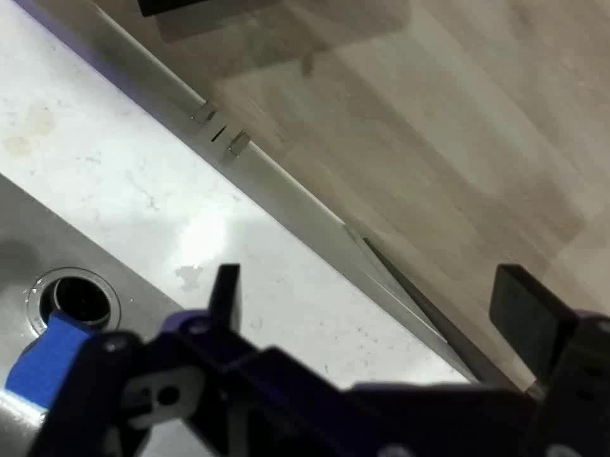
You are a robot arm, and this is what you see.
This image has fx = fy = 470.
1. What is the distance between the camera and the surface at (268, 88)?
Depth: 0.78 metres.
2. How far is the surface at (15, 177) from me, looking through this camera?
0.31 metres, roughly.
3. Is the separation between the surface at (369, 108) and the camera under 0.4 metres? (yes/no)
no
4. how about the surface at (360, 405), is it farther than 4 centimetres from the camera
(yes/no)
yes
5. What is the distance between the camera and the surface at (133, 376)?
Depth: 0.10 metres.
